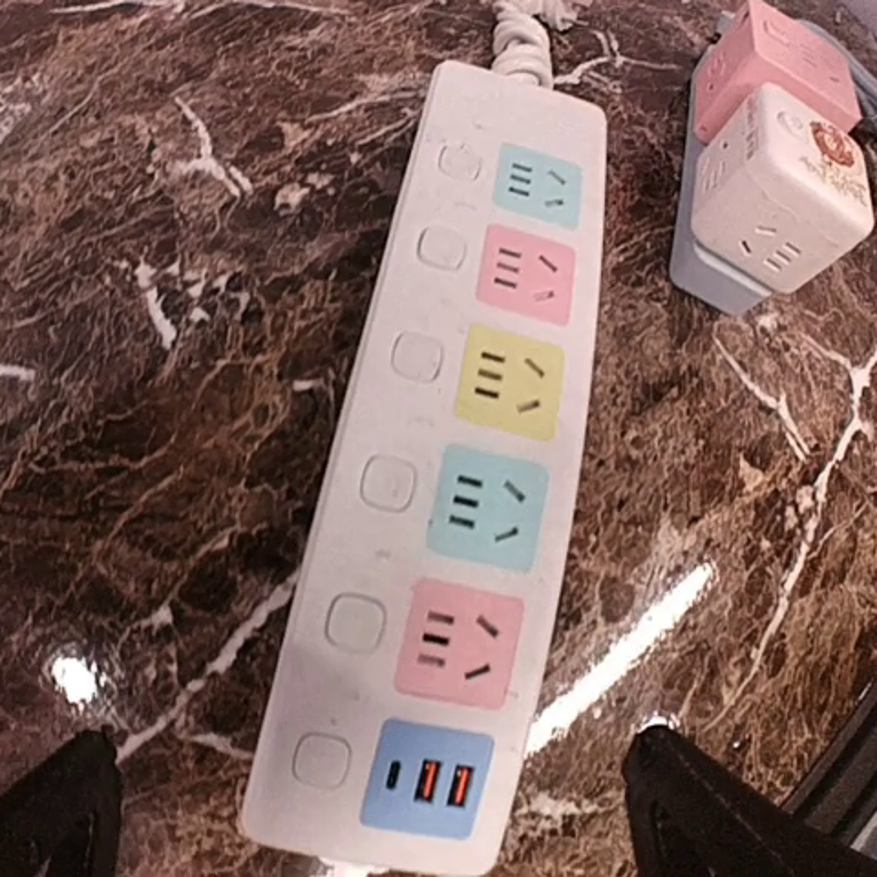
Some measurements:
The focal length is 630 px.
Which horizontal direction in the camera image points from the pink cube seen at (766,46) toward the white power strip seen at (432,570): left or right?
Left
Pulling the white cube seen at (781,209) toward the side edge of the photo it's farthest from: right or left?
Left
Suppose a hand passes sideways just in front of the lens, blocking the pink cube seen at (766,46) earlier than the white power strip. From which side, right or left, did it enter?
Right
